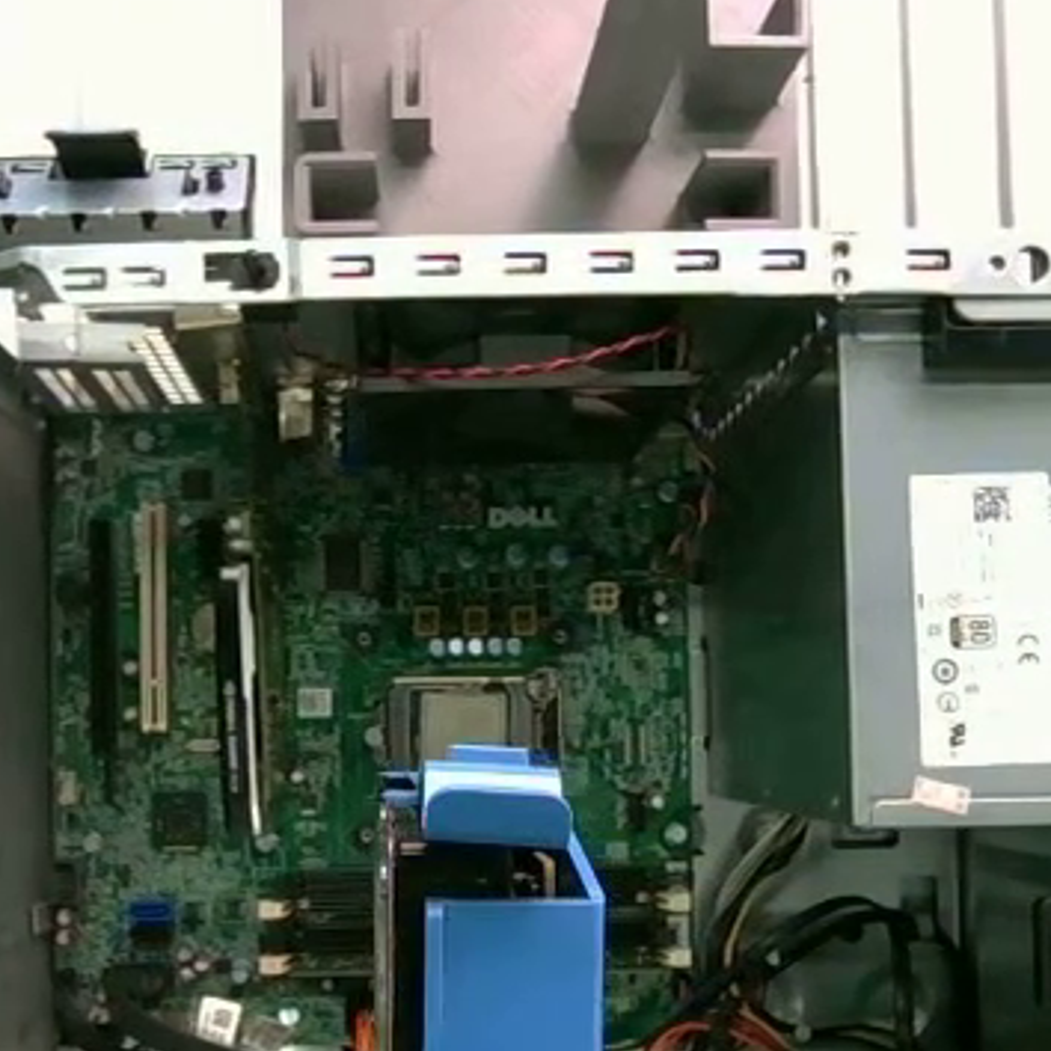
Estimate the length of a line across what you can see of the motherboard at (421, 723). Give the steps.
Actual size ≈ 24.3 cm
Edge pixels: (55, 732), (691, 718)
Size in pixels = √((691 − 55)² + (732 − 718)²) = 636 px
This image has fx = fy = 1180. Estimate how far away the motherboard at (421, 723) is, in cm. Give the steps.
Distance from the camera = focal length × actual size / size in pixels = 1180 × 24.3 / 636 = 45.1 cm
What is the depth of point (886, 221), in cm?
47.4
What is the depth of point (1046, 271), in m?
0.299
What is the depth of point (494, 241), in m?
0.297
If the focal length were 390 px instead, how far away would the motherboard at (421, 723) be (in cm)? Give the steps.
Distance from the camera = focal length × actual size / size in pixels = 390 × 24.3 / 636 = 14.9 cm
